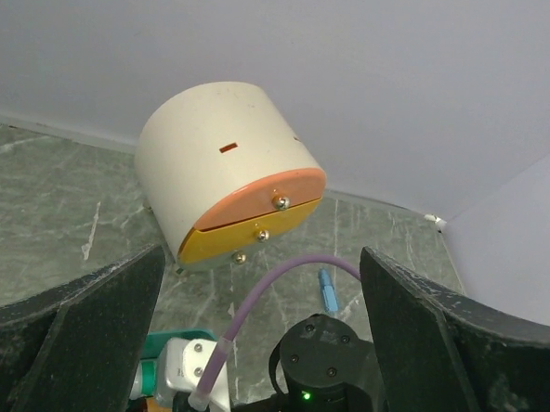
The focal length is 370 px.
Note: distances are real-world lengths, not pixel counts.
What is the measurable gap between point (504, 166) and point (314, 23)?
1.978 ft

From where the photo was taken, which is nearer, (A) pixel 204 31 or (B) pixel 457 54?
(A) pixel 204 31

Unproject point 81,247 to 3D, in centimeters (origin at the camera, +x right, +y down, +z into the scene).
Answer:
(-28.5, 6.1, 53.1)

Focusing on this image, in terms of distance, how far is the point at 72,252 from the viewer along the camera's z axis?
52.1 centimetres

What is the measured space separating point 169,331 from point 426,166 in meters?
0.667

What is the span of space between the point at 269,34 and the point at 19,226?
17.78 inches

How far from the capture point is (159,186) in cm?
47.4

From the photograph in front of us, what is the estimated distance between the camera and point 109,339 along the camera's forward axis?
3.97 inches

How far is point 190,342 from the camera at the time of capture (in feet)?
0.851

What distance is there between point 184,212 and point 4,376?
14.87 inches

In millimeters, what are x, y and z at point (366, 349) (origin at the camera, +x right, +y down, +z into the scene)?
(62, 97, 243)

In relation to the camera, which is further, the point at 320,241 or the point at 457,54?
the point at 320,241

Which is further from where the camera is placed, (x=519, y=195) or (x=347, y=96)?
(x=519, y=195)

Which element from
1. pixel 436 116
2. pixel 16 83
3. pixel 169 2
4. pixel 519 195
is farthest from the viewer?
pixel 519 195

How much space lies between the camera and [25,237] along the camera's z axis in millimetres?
504

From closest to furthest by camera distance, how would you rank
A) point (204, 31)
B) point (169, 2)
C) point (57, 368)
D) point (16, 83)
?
point (57, 368) → point (169, 2) → point (204, 31) → point (16, 83)

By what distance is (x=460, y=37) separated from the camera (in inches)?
22.23

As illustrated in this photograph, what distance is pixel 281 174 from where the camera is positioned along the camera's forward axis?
1.409 ft

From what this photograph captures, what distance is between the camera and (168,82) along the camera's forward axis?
1.918ft

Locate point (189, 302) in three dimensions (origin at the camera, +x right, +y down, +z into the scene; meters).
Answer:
(-0.131, 0.148, 0.557)

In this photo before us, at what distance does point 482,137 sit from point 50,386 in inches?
33.68

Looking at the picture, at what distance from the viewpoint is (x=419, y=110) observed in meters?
0.684

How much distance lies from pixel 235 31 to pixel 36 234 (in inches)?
16.03
